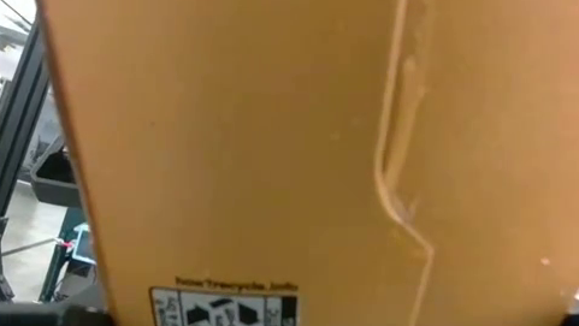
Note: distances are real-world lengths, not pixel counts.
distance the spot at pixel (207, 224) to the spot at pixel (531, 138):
0.042 metres
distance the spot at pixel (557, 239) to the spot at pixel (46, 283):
3.125 metres
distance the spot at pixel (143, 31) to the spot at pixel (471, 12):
0.037 metres
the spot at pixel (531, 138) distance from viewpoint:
0.048 metres
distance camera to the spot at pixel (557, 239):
0.052 metres
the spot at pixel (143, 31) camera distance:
0.044 metres
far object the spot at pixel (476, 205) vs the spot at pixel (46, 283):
The spot at pixel (46, 283)
